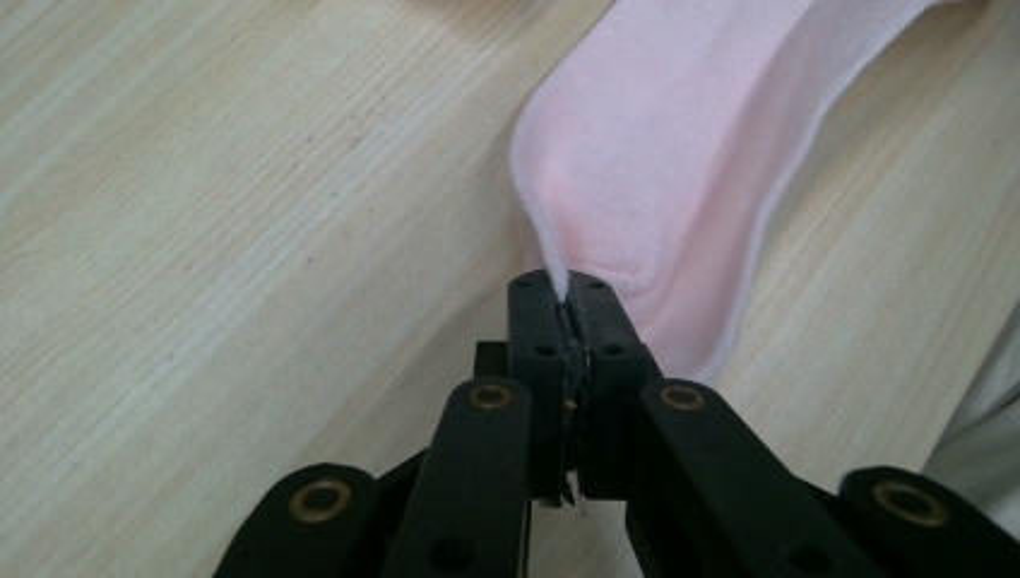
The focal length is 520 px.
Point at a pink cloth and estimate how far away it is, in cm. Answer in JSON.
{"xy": [669, 119], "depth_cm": 11.1}
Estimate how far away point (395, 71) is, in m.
0.125
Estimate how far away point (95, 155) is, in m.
0.115
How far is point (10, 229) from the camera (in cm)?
11.0
